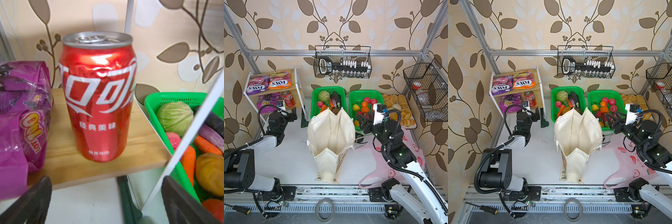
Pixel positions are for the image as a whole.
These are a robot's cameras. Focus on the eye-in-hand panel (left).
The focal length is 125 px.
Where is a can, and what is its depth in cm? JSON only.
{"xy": [96, 97], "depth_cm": 8.9}
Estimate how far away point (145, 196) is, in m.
0.27
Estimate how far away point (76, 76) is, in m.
0.08
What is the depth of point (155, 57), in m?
0.35
